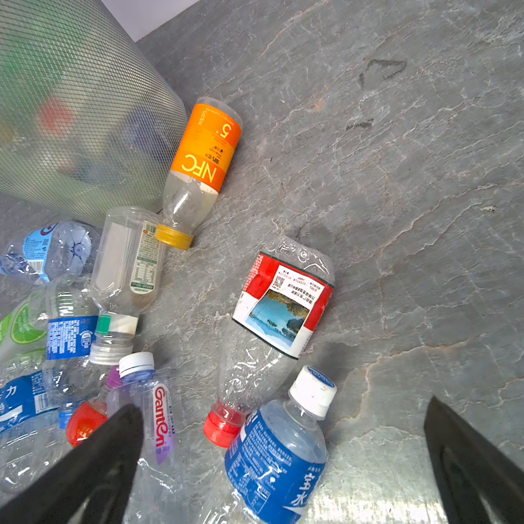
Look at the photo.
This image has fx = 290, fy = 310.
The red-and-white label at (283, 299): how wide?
approx. 2.9 in
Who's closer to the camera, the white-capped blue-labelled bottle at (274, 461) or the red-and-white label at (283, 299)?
the white-capped blue-labelled bottle
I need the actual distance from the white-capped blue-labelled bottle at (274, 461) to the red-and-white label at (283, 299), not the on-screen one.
approx. 4.2 in
